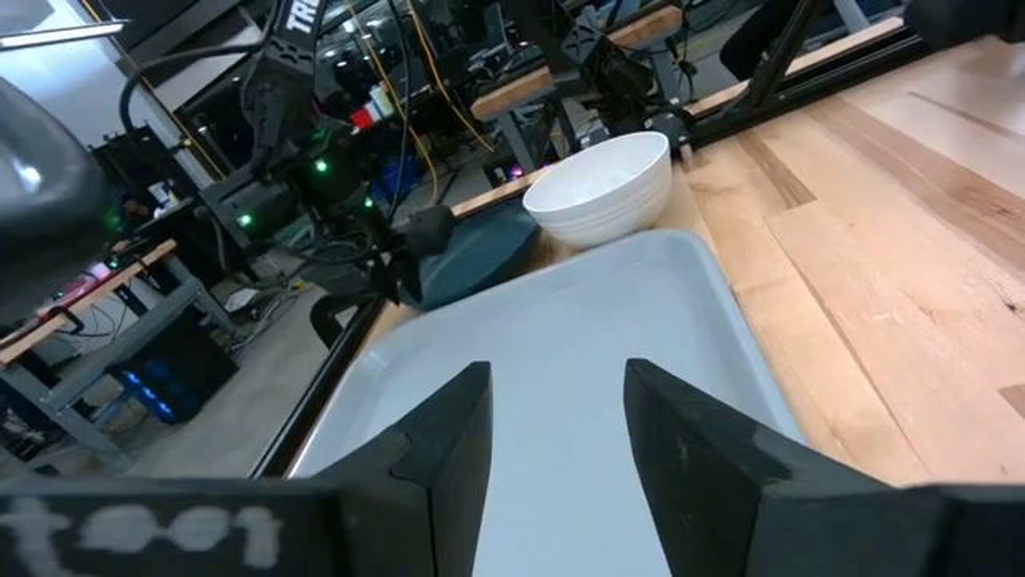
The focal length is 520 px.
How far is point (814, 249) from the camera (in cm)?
38.0
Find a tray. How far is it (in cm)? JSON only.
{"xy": [635, 298], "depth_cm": 43.2}
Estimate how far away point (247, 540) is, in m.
0.04
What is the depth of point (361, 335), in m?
0.62
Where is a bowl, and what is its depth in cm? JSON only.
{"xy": [599, 199], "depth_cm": 47.0}
